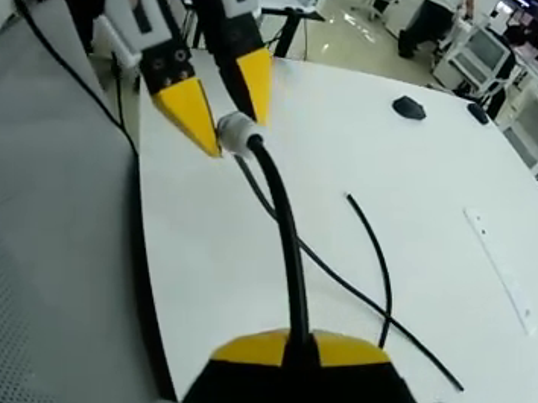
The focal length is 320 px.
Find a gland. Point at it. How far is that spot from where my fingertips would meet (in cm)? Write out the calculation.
Where the fingertips would meet: at (313, 337), depth ≈ 12.5 cm
Gland: at (231, 136), depth ≈ 15.6 cm
Ahead = object depth − fingertip depth = 15.6 − 12.5 = 3.1 cm
Right of the fingertips ≈ -4.0 cm
Down from the fingertips ≈ -8.9 cm
Total distance = √(ahead² + right² + down²) = √(3.1² + (-4.0)² + (-8.9)²) = 10.2 cm
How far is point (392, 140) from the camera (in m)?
0.64
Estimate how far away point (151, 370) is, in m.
0.25
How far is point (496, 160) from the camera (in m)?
0.83
